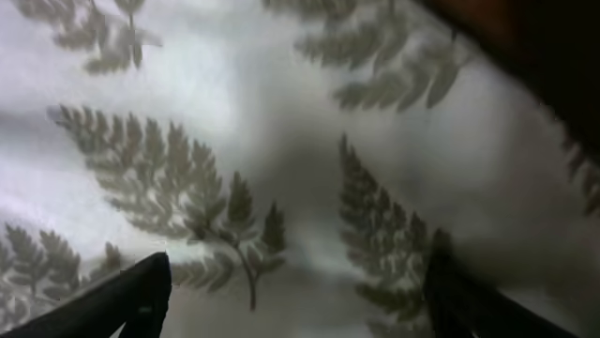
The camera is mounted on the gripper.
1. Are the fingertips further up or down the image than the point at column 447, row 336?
Up.
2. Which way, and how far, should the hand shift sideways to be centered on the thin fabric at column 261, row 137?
Left by 11 mm.
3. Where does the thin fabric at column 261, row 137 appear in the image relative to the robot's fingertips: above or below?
Above.
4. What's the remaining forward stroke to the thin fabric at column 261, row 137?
Roughly 15 mm.
